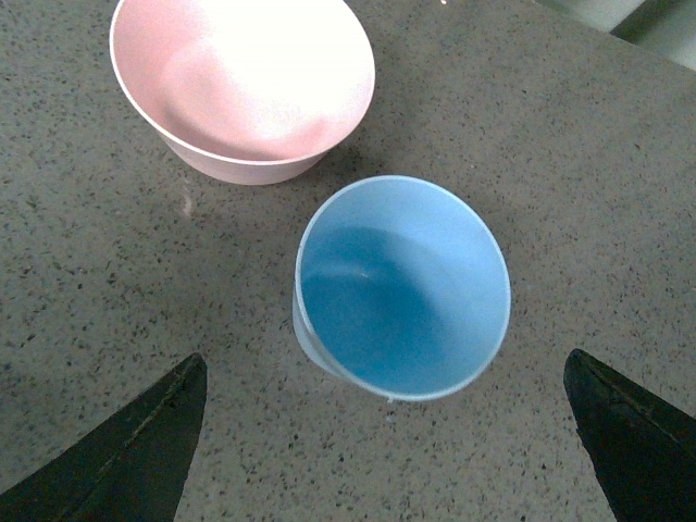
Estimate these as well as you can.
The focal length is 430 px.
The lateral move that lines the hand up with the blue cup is 0.019 m to the right.
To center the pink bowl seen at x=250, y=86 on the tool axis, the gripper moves 0.064 m to the left and 0.036 m up.
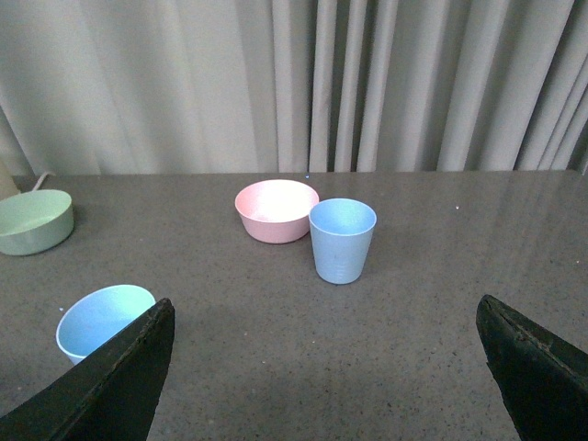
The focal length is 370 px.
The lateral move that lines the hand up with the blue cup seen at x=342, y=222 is 0.051 m to the right.
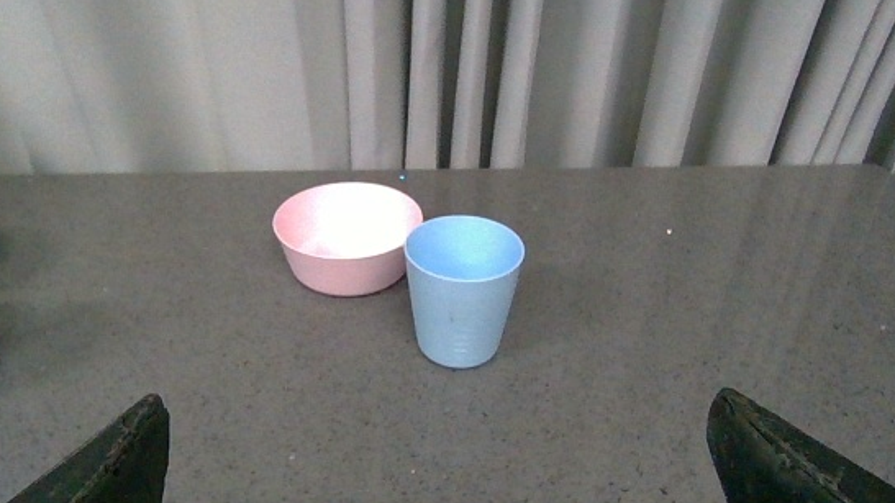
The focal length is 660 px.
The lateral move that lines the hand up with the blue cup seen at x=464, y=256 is 0.049 m to the right.
